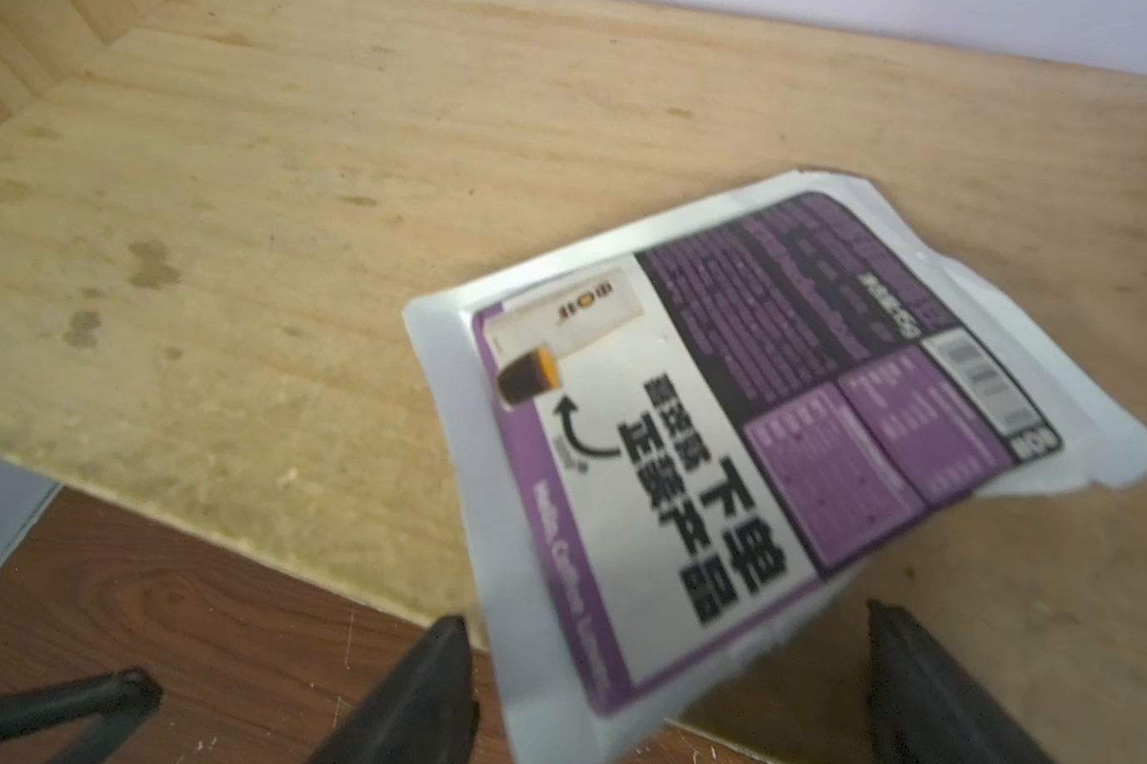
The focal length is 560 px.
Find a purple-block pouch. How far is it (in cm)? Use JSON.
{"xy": [733, 431], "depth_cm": 10.3}
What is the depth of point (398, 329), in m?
0.13
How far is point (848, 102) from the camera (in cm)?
17.6
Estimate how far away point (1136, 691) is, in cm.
8.9
